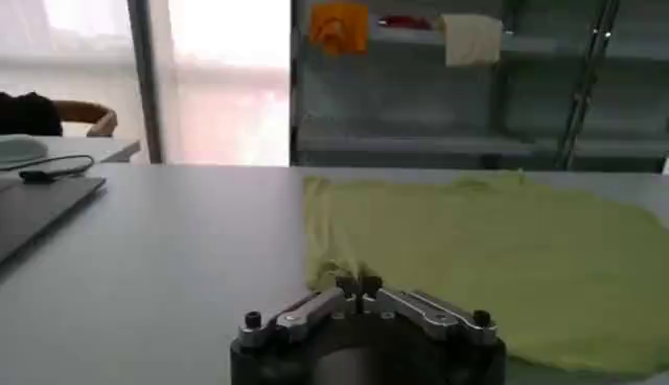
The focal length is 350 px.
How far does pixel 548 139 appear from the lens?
129.8 cm

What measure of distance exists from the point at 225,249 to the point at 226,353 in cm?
14.8

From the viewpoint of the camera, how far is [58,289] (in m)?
0.295

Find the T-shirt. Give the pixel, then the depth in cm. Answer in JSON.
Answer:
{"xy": [491, 246], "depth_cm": 40.4}

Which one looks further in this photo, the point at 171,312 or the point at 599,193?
the point at 599,193

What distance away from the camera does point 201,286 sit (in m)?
0.311

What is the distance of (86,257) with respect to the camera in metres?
0.341

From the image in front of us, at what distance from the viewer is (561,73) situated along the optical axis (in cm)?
154.6

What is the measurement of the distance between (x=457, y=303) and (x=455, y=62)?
3.450 ft

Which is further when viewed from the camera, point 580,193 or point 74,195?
point 580,193

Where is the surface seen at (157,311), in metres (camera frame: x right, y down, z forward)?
(-0.144, 0.093, 0.277)

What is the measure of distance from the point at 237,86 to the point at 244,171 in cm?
119.1

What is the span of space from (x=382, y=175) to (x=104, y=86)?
163.8 cm

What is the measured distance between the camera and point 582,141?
1.432 m

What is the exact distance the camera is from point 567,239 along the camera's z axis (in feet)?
1.410

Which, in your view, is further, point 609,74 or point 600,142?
point 609,74

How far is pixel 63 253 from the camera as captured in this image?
0.346 m

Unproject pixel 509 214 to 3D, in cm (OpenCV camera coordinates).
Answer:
(25.0, 2.6, 49.4)
